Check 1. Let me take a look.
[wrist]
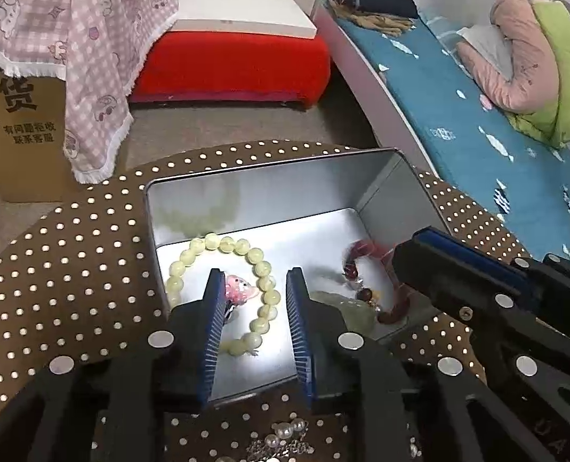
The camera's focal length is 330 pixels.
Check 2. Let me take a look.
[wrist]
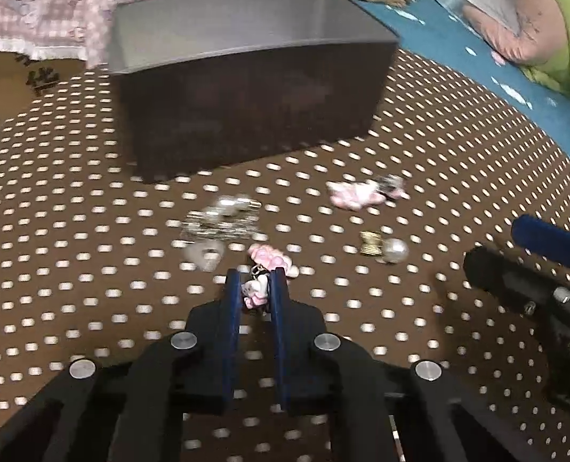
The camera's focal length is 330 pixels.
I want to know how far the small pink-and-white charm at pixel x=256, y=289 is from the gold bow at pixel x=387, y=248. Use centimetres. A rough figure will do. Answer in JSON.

{"value_cm": 6}

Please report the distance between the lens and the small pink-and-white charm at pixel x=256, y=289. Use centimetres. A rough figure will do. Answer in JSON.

{"value_cm": 13}

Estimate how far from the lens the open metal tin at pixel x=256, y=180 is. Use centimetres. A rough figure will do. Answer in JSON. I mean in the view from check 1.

{"value_cm": 16}

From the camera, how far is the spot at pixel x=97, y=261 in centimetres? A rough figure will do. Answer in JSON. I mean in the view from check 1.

{"value_cm": 17}

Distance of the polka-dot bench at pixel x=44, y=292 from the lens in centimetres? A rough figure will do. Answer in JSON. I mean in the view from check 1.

{"value_cm": 15}

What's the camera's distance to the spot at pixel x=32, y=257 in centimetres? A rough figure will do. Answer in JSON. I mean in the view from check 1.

{"value_cm": 16}

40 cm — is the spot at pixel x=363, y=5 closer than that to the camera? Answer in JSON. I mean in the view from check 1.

{"value": false}

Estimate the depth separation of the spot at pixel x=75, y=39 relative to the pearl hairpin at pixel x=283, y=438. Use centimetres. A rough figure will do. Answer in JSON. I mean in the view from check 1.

{"value_cm": 23}

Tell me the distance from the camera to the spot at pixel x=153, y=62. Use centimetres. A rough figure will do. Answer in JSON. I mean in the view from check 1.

{"value_cm": 93}

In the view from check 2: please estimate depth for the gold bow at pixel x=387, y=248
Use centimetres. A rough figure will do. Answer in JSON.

{"value_cm": 15}

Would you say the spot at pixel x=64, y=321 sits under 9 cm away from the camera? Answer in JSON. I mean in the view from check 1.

{"value": false}

